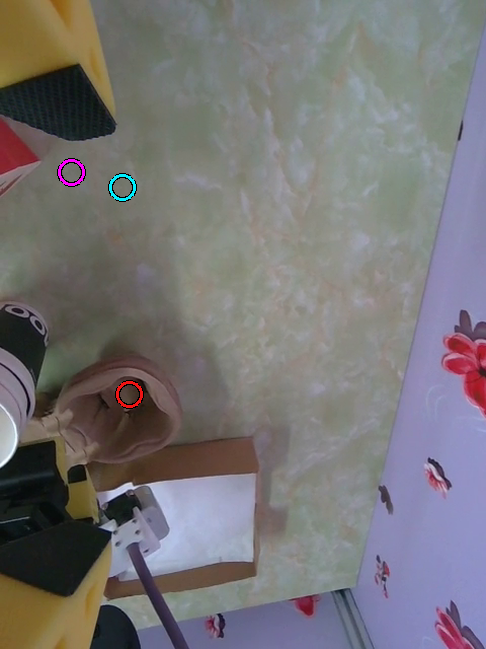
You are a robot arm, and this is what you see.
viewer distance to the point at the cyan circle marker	0.344 metres
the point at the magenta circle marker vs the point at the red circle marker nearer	the point at the magenta circle marker
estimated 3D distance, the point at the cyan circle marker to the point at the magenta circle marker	0.042 metres
